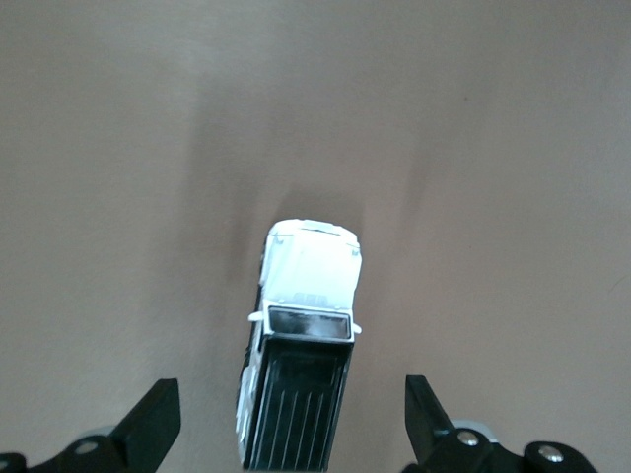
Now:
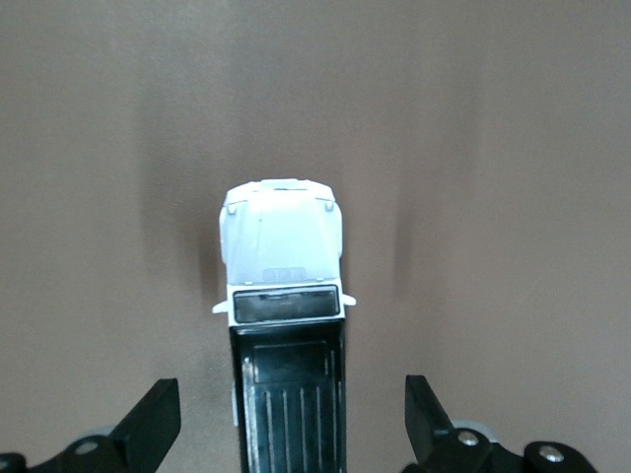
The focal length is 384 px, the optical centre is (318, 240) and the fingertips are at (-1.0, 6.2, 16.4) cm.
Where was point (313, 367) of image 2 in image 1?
[323, 377]
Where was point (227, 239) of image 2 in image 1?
[270, 262]
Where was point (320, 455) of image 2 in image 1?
[312, 449]
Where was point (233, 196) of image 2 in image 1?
[281, 228]
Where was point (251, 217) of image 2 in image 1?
[295, 249]
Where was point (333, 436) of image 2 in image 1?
[325, 435]
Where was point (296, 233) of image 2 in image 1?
[326, 268]
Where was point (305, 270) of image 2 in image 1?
[327, 299]
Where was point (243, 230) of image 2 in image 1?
[286, 257]
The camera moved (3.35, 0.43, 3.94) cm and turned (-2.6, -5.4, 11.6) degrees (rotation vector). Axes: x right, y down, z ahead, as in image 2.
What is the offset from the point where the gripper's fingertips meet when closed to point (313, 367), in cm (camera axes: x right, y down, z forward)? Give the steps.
Match in image 1: (323, 377)
Lens distortion: small
With the camera's turn undone = (323, 377) rotated by (2.6, 5.4, -11.6) degrees = (384, 351)
Parallax in x = 384 - 313 = 71 px
Pixels from centre = 384 - 318 = 66 px
Depth = (focal length × move right - pixels from centre × move ahead) / parallax = (384 × 3.35 - 66 × 3.94) / 71 = (1286.4 - 260.04) / 71 = 1026.36 / 71 = 14.5 cm
Right of the camera = (x - centre x) × depth / focal length = (313 - 318) × 14.5 / 384 = -0.2 cm
Down from the camera = (y - centre y) × depth / focal length = (367 - 240) × 14.5 / 384 = 4.8 cm
Offset = (right, down, depth) - fingertips = (-0.2, 4.8, 14.5) - (-1.0, 6.2, 16.4) = (0.8, -1.4, -1.9) cm
Between the fingers? maybe
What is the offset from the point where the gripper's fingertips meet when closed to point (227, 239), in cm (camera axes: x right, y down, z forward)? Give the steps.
Match in image 1: (270, 262)
Lens distortion: small
With the camera's turn undone = (270, 262) rotated by (2.6, 5.4, -11.6) degrees = (310, 250)
Parallax in x = 310 - 227 = 83 px
Pixels from centre = 310 - 318 = -8 px
Depth = (focal length × move right - pixels from centre × move ahead) / parallax = (384 × 3.35 - (-8) × 3.94) / 83 = (1286.4 - (-31.52)) / 83 = 1317.92 / 83 = 15.9 cm
Right of the camera = (x - centre x) × depth / focal length = (227 - 318) × 15.9 / 384 = -3.8 cm
Down from the camera = (y - centre y) × depth / focal length = (239 - 240) × 15.9 / 384 = 0.0 cm
Offset = (right, down, depth) - fingertips = (-3.8, 0.0, 15.9) - (-1.0, 6.2, 16.4) = (-2.8, -6.2, -0.5) cm
Between the fingers? no
